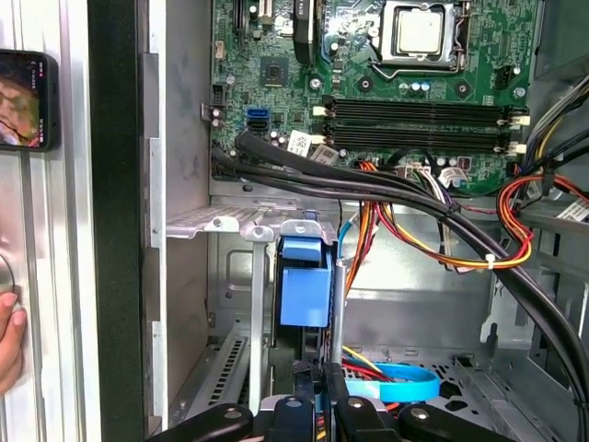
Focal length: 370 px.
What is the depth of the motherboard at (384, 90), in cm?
29.1
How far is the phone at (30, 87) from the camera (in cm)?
29.8
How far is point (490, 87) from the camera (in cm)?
28.3
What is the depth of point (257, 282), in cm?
16.6
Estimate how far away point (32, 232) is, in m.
0.33
